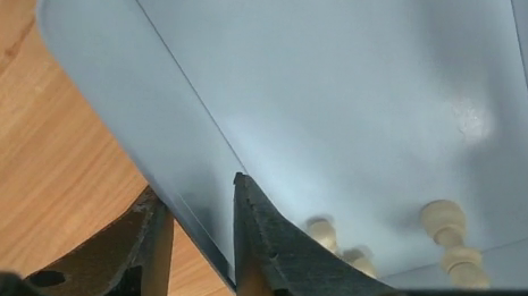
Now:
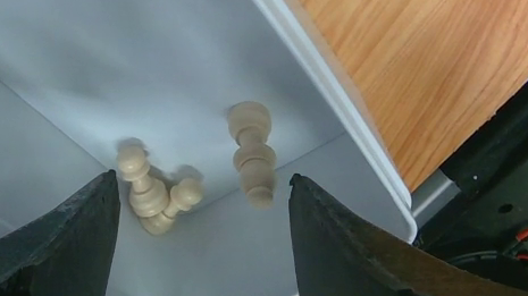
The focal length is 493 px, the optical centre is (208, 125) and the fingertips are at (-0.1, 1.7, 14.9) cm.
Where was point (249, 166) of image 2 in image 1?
[460, 268]
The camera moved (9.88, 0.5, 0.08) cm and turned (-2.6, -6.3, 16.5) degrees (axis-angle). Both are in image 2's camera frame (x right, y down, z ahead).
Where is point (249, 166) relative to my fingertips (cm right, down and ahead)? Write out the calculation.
Same point in image 1: (460, 268)
Lens distortion: small
Corrected for the turn = (460, 268) rotated by (2.6, 6.3, -16.5) degrees = (559, 164)
Parallax in x = 559 - 249 = 310 px
Pixels from centre = 559 - 208 = 351 px
Depth = (focal length * move right - pixels from centre * move ahead) / parallax = (493 * 9.88 - 351 * 0.08) / 310 = (4870.84 - 28.08) / 310 = 4842.76 / 310 = 15.6 cm
Right of the camera = (x - centre x) * depth / focal length = (249 - 208) * 15.6 / 493 = 1.3 cm
Down from the camera = (y - centre y) * depth / focal length = (166 - 125) * 15.6 / 493 = 1.3 cm
From the fingertips = (right, down, depth) - fingertips = (1.3, 1.3, 15.6) - (-0.1, 1.7, 14.9) = (1.4, -0.4, 0.7) cm
Between the fingers? maybe
